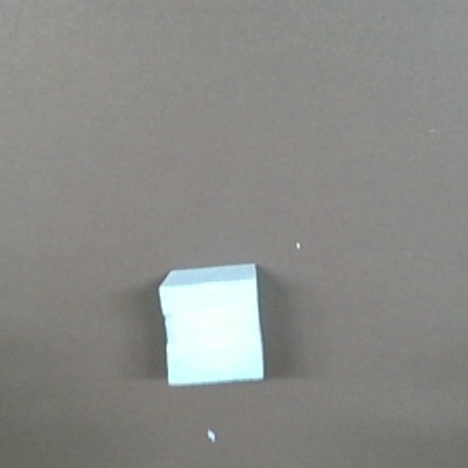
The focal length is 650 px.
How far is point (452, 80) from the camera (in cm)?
40.4
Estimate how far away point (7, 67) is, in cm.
41.6
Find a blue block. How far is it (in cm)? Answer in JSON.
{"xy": [212, 325], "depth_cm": 38.4}
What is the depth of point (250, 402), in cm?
45.7
